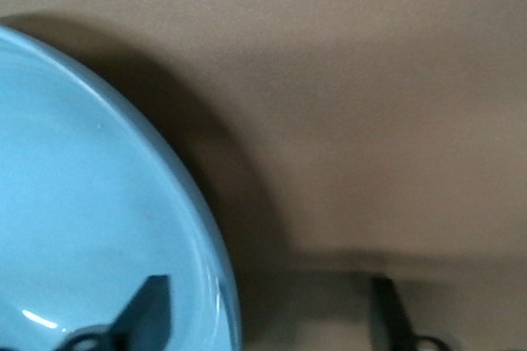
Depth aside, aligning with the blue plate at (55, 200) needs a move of 8.3 cm to the left and 3.1 cm up.
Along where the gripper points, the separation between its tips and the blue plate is 1.6 cm.
